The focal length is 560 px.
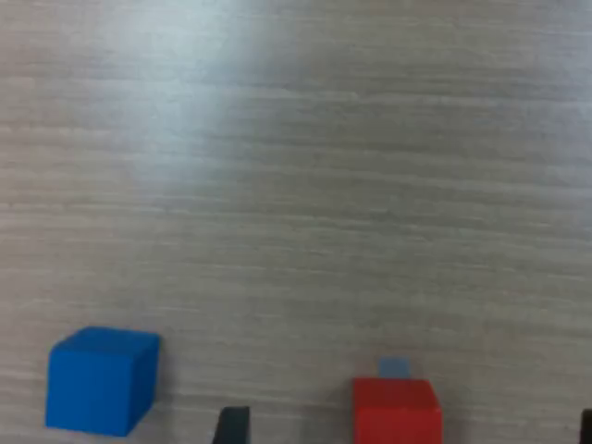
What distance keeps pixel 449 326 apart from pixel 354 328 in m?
0.031

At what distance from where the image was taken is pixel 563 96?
0.593 feet

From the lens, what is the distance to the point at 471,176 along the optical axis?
184 millimetres

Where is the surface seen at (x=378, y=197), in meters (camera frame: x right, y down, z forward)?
(0.028, -0.009, 0.186)

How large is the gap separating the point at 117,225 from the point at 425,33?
0.392 ft

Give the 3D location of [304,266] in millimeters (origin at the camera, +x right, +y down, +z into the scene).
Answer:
(3, 14, 189)

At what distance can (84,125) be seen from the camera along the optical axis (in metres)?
0.192

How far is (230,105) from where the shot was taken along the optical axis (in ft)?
0.617

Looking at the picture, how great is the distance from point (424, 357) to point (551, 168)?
0.074 m

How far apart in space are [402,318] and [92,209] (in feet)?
0.365

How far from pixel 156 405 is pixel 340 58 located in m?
0.132

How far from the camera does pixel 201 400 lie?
0.638 ft

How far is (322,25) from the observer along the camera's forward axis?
18.5 centimetres

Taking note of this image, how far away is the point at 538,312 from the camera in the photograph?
7.28 inches

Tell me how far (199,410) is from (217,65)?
11.7cm

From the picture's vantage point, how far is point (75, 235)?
0.638 feet

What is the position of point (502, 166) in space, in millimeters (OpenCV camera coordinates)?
(67, -18, 183)

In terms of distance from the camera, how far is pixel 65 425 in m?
0.170
